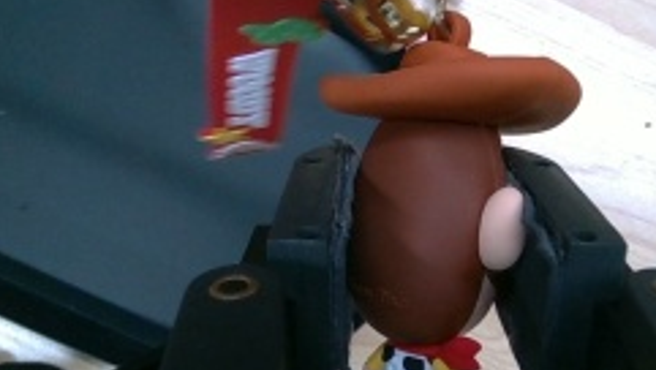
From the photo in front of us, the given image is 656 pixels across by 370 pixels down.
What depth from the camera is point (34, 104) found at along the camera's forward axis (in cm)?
23.5

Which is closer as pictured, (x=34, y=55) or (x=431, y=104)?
(x=431, y=104)

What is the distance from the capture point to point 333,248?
0.261 feet

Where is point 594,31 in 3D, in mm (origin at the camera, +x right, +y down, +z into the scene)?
(108, -62, 230)

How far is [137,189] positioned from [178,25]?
0.065 meters

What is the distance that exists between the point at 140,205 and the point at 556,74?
182 mm

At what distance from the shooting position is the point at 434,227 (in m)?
0.089

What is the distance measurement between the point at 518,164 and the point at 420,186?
0.022 meters

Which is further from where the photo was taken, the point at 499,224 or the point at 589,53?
the point at 589,53

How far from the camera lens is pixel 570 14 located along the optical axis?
23.1cm

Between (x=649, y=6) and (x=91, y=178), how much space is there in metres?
0.231

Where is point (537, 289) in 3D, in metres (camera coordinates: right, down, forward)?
(0.029, 0.014, 0.079)

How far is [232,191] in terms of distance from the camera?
0.755 ft

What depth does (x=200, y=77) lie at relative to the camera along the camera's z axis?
233 millimetres

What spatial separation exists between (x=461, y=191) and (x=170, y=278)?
16.5 cm

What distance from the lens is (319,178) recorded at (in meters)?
0.093

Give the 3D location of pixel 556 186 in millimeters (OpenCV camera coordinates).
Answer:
(35, 0, 89)

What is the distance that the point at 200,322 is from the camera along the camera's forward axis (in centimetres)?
6.7

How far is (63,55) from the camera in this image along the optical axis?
0.235m

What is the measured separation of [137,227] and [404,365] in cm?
15.9

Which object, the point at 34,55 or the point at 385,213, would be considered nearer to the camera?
the point at 385,213
